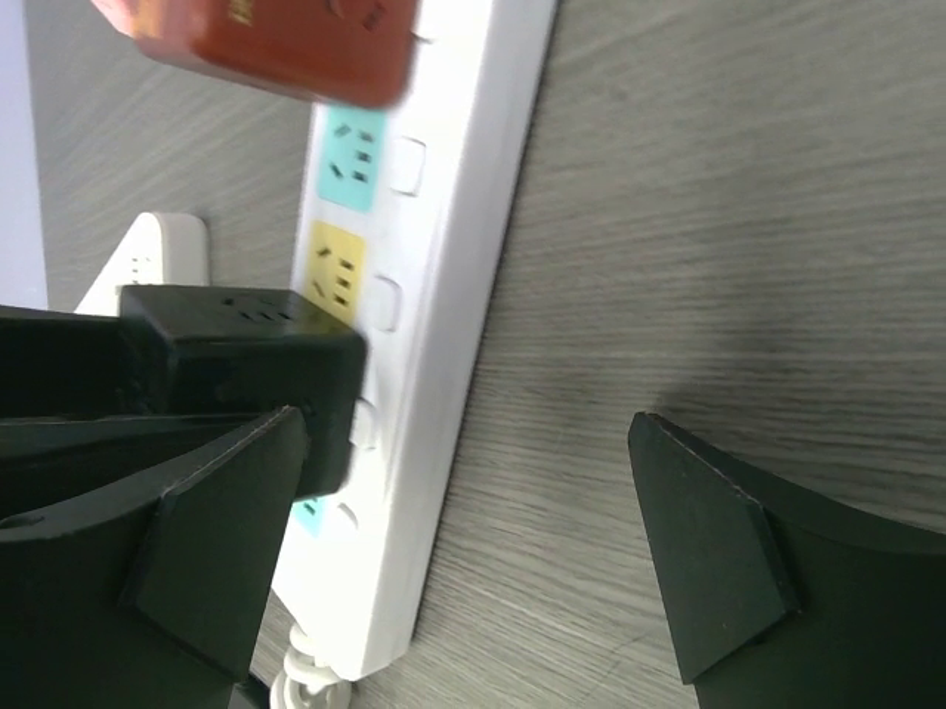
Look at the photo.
(1) To line up with the socket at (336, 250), should the gripper head left or head right?
a: right b: left
Solution: b
(2) where is the socket at (336, 250) relative to the power strip at (408, 191) in camera left/right, up/down, forward/back terms?
a: right 0.028 meters, then down 0.012 meters, then forward 0.027 meters b: left 0.028 meters, then down 0.012 meters, then forward 0.027 meters
Solution: b
